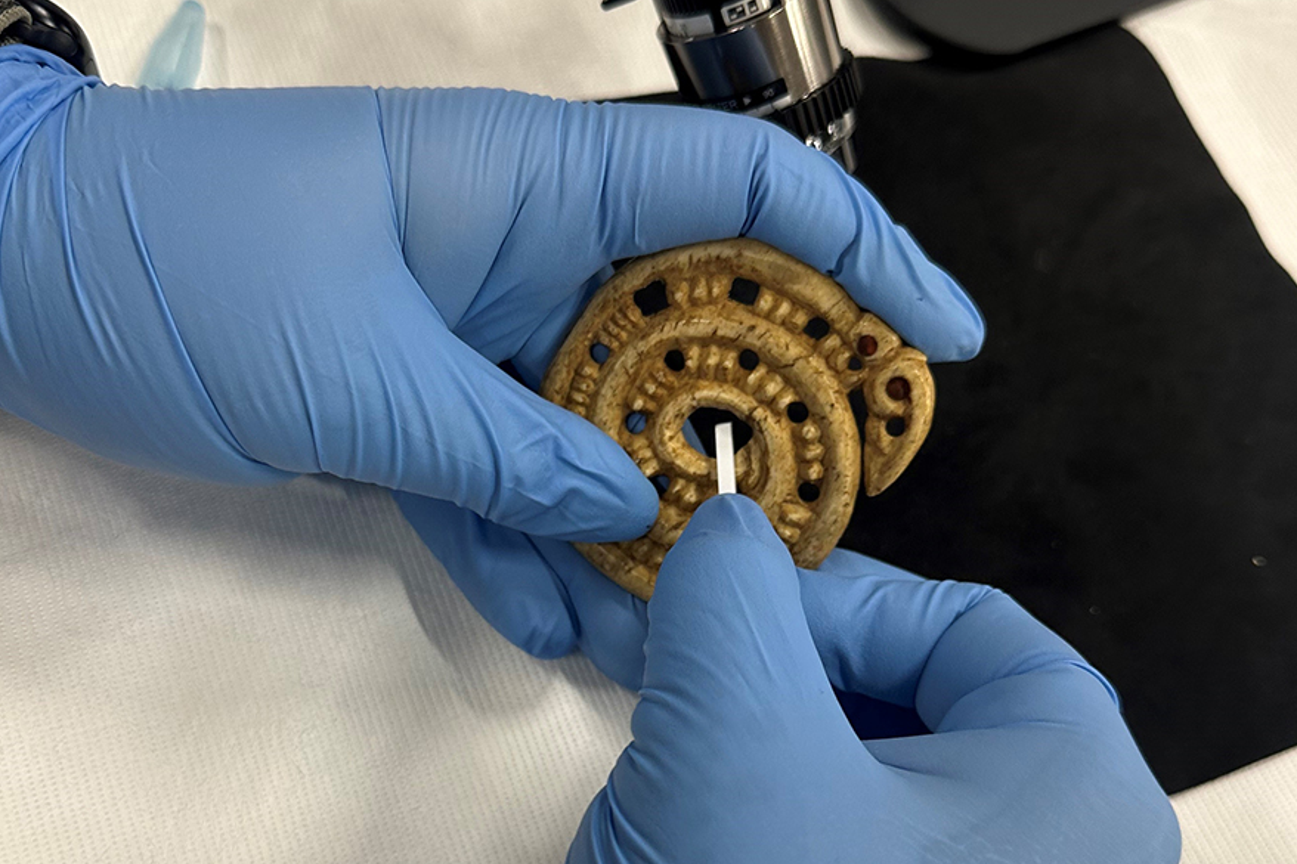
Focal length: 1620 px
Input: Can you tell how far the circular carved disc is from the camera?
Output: about 24.8 centimeters
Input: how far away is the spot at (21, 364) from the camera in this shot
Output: about 24.8 centimeters
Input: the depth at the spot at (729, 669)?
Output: about 22.7 centimeters
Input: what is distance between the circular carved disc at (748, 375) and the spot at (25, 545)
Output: about 12.5 centimeters
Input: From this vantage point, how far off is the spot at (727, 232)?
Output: about 25.2 centimeters
